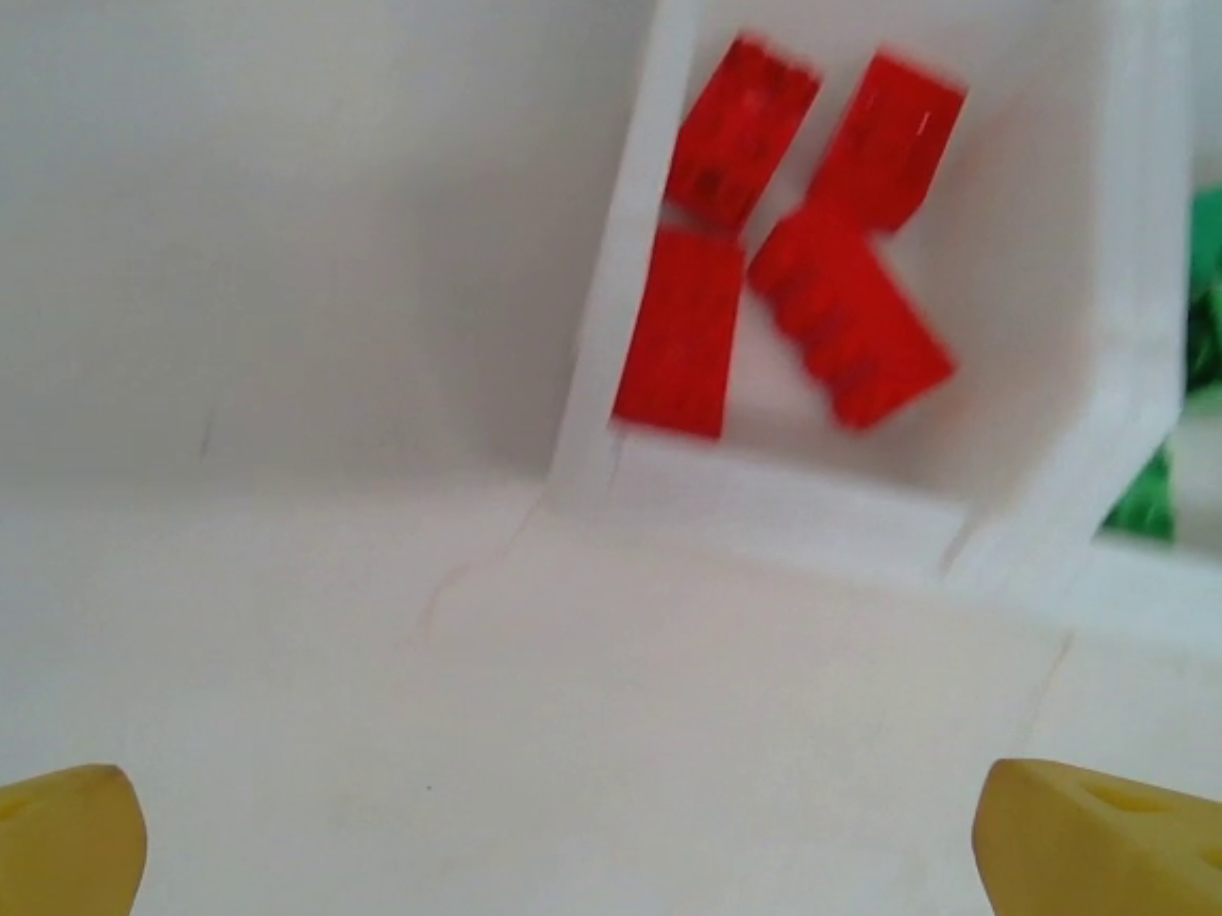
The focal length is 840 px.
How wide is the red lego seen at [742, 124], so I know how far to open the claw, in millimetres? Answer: The red lego seen at [742, 124]: about 30 millimetres.
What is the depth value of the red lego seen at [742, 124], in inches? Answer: That's 9.9 inches.
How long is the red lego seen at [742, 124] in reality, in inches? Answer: 2.2 inches or so.
